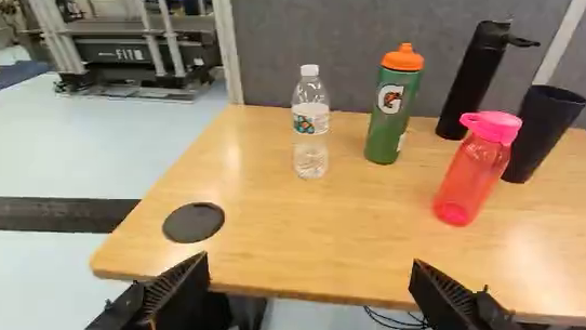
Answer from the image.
If the pink lid is pushed straight away from the orange cap at (403, 58), which way does the pink lid slide in the image, right or left?
right
In standard pixel coordinates, does the orange cap at (403, 58) have a smaller x-coordinate than the pink lid?
yes
